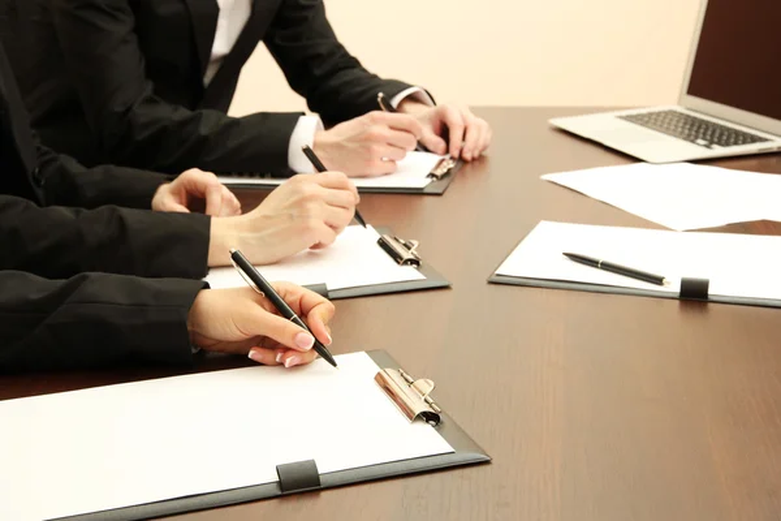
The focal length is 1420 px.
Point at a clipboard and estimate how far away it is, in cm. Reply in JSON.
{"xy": [430, 189], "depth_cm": 156.3}
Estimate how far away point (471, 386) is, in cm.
112.8
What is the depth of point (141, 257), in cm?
131.4
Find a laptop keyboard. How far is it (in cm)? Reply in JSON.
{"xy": [693, 129], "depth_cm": 177.5}
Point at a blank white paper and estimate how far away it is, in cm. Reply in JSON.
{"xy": [401, 177], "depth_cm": 161.0}
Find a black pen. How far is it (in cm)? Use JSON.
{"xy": [275, 298], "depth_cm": 116.3}
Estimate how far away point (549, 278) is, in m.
1.303
